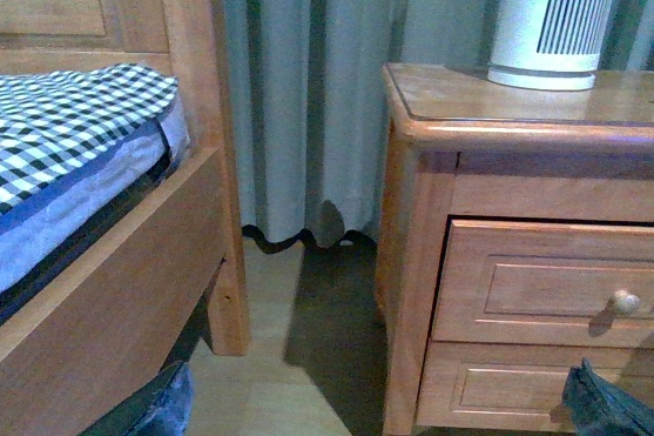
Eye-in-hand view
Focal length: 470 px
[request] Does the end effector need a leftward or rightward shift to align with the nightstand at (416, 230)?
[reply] right
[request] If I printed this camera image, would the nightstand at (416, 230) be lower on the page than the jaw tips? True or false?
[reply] false
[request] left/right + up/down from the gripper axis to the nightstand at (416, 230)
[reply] 6.9 cm to the right, then 10.9 cm down
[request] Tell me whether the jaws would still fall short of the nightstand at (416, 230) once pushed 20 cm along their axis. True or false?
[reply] true
